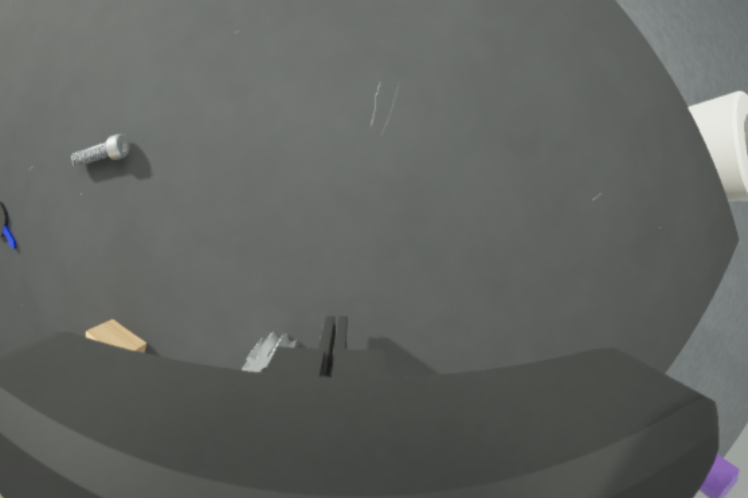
### TCP to the key, side/vertical/depth components (millimeters)?
Left 242 millimeters, then up 37 millimeters, then forward 9 millimeters

### Give the sideways, vertical and forward/back distances from the fingertips to the bolt. (in millimeters)
Left 112 millimeters, then up 78 millimeters, then forward 1 millimeter

### How far sideways must you move the gripper to be aligned with point <143, 136> (millimeters)?
Left 100 millimeters

### Please report the up or down distance, in the wrist camera image, between the gripper's pointing line and point <143, 136>. (in millimeters)
Up 85 millimeters

### how much further does the gripper need to advance to be level with point <694, 289>
(in millimeters)
Around 9 millimeters

### Looking down the gripper's axis, how far ahead of the tips is point <429, 364> (millimeters)?
Around 10 millimeters

### I need to center on point <694, 289>. Shift left or right?
Right

### How far left/right must the TCP travel to sit in line with point <429, 364> (millimeters)?
Right 42 millimeters

